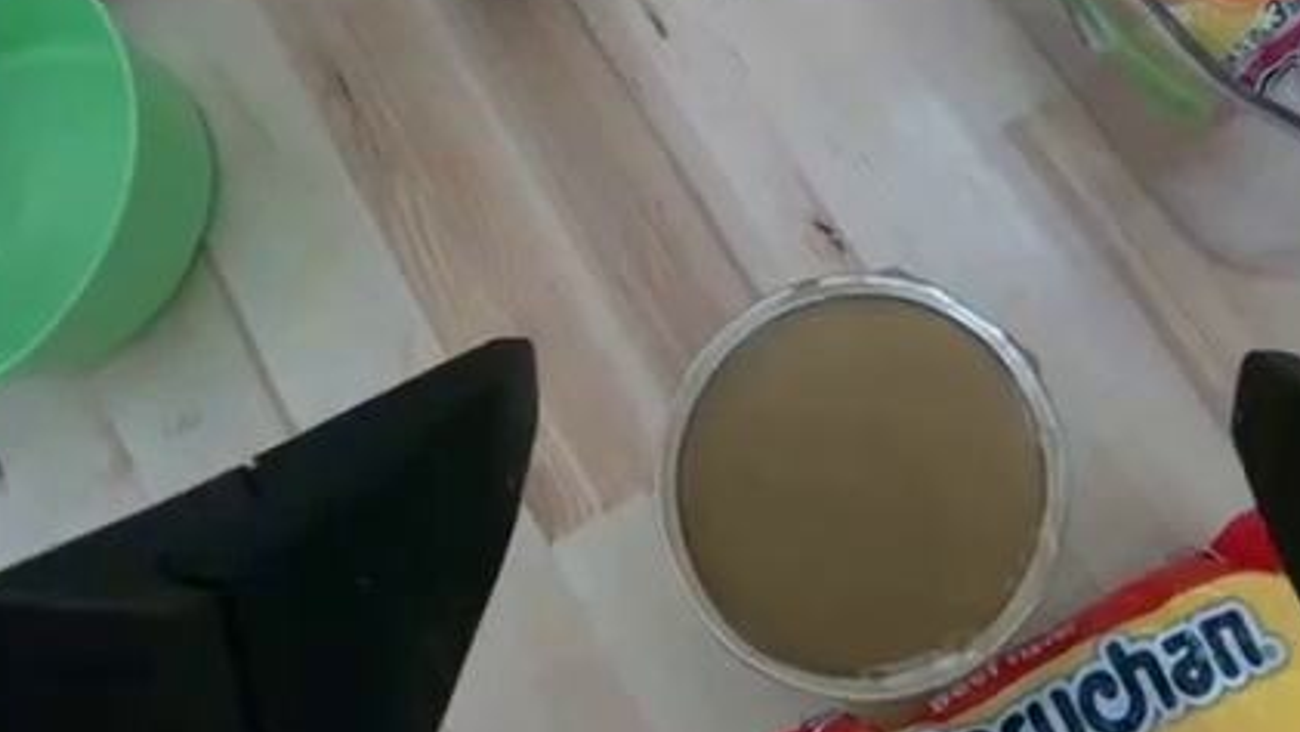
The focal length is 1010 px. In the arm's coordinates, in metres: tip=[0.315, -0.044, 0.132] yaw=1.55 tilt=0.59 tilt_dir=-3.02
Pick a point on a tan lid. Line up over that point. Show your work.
Tan lid: pixel (863, 477)
Where the gripper would land: (900, 404)
Gap right in the picture: about -0.005 m
Gap up in the picture: about -0.010 m
Picture right, in the arm's axes = (cos(yaw), sin(yaw)) = (cos(1.55), sin(1.55)) = (0.021, 1.000)
Picture up, in the arm's axes = (-sin(yaw), cos(yaw)) = (-1.000, 0.021)
Move = gap right * picture right + gap up * picture up = -0.005 * (0.021, 1.000) + (-0.010) * (-1.000, 0.021) = (0.010, -0.005) m
Goal = tip + move = (0.315, -0.044) + (0.010, -0.005) = (0.325, -0.049) m
Length of the move = sqrt(0.010^2 + (-0.005)^2) = 0.011 m
Lined up to begin with (within 0.02 m)? 0.011 < 0.02, so yes
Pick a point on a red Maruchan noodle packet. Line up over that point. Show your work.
Red Maruchan noodle packet: pixel (1110, 693)
Where the gripper would land: (900, 404)
Gap right in the picture: about 0.039 m
Gap up in the picture: about -0.052 m
Picture right, in the arm's axes = (cos(yaw), sin(yaw)) = (cos(1.55), sin(1.55)) = (0.021, 1.000)
Picture up, in the arm's axes = (-sin(yaw), cos(yaw)) = (-1.000, 0.021)
Move = gap right * picture right + gap up * picture up = 0.039 * (0.021, 1.000) + (-0.052) * (-1.000, 0.021) = (0.053, 0.038) m
Goal = tip + move = (0.315, -0.044) + (0.053, 0.038) = (0.368, -0.006) m
Length of the move = sqrt(0.053^2 + 0.038^2) = 0.065 m
Lined up to begin with (within 0.02 m)? 0.065 >= 0.02, so no
